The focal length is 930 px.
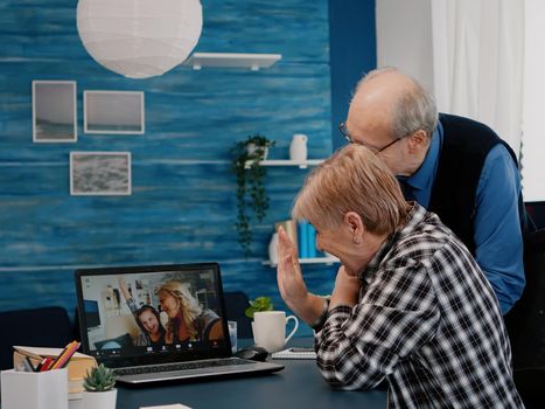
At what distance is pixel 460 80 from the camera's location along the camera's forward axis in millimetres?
4618

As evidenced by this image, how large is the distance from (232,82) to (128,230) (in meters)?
1.05

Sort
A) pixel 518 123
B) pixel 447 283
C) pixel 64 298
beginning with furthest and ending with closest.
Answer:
1. pixel 64 298
2. pixel 518 123
3. pixel 447 283

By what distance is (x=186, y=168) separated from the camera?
17.7 feet

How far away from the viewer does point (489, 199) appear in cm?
234

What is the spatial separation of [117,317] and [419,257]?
3.25ft

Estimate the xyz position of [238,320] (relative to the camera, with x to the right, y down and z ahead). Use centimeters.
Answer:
(-18, 62, 492)

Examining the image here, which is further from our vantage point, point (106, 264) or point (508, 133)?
point (106, 264)

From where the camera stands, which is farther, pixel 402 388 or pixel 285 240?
pixel 285 240

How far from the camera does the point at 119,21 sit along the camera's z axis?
3349 mm

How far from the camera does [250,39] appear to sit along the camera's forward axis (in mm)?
5471

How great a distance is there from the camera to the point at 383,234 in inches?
71.5

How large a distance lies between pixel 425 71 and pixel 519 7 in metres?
0.98

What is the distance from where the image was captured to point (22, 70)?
5213 mm

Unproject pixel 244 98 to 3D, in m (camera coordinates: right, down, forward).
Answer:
(-0.16, -0.62, 5.46)

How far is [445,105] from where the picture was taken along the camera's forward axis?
4911mm

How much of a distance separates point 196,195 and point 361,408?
366cm

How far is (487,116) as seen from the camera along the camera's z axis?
4419mm

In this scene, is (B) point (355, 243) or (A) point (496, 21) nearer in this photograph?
(B) point (355, 243)

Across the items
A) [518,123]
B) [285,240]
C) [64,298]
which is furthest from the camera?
[64,298]

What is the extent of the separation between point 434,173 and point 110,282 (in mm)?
909

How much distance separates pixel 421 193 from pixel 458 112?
2251 millimetres

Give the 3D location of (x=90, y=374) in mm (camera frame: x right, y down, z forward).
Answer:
(-339, 317, 1738)
